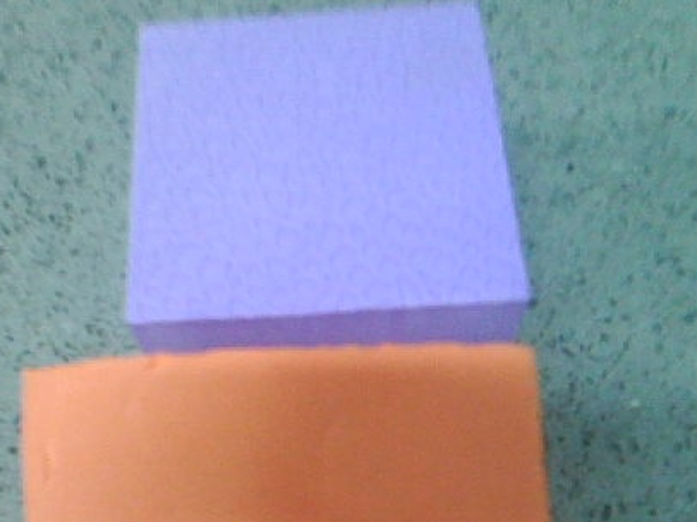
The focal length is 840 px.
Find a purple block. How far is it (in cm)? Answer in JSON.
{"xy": [325, 196], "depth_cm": 13.3}
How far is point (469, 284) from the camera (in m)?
0.124
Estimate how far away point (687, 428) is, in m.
0.175
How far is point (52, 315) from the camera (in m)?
0.196
